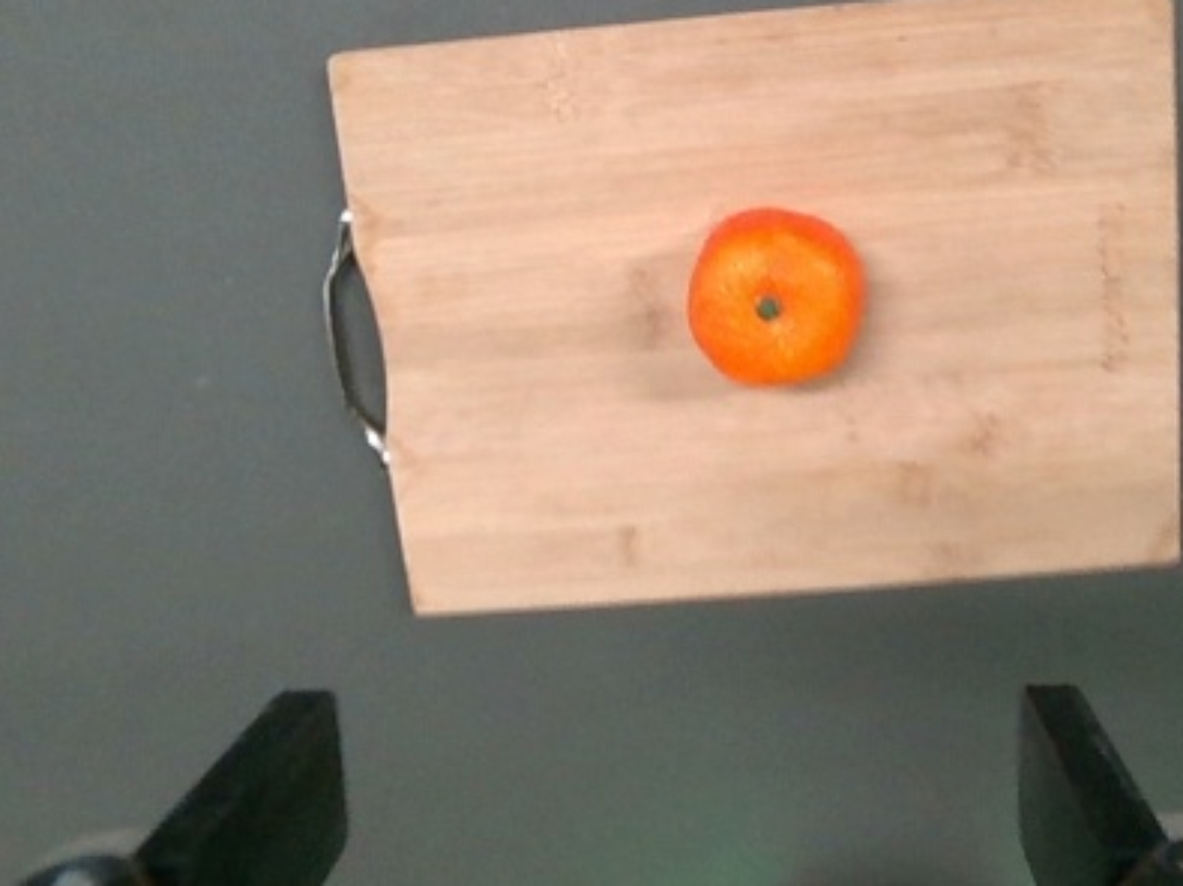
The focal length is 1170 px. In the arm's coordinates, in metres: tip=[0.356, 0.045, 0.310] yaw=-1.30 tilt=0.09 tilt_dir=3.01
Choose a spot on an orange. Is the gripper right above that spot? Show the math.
Orange: pixel (777, 297)
Where the gripper would land: (755, 371)
Gap right in the picture ≈ 0.009 m
Gap up in the picture ≈ 0.028 m
Picture right, in the arm's axes = (cos(yaw), sin(yaw)) = (cos(-1.30), sin(-1.30)) = (0.267, -0.964)
Picture up, in the arm's axes = (-sin(yaw), cos(yaw)) = (0.964, 0.267)
Move = gap right × picture right + gap up × picture up = 0.009 × (0.267, -0.964) + 0.028 × (0.964, 0.267) = (0.029, -0.001) m
New position = tip + move = (0.356, 0.045) + (0.029, -0.001) = (0.385, 0.044) m
Distance to move = √(0.029² + (-0.001)²) = 0.029 m
Lined up (within 0.02 m)? 0.029 ≥ 0.02, so no
